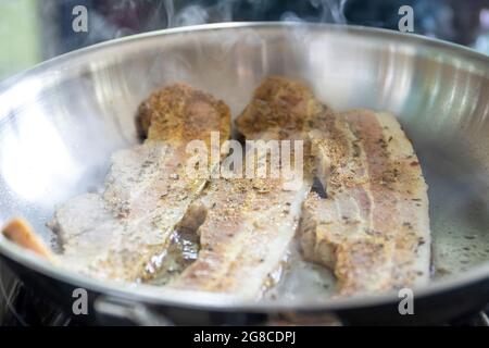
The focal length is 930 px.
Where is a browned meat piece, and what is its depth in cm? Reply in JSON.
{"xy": [253, 203], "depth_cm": 51.9}
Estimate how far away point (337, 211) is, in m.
0.508
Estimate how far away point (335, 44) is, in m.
0.634
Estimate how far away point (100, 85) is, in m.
0.604
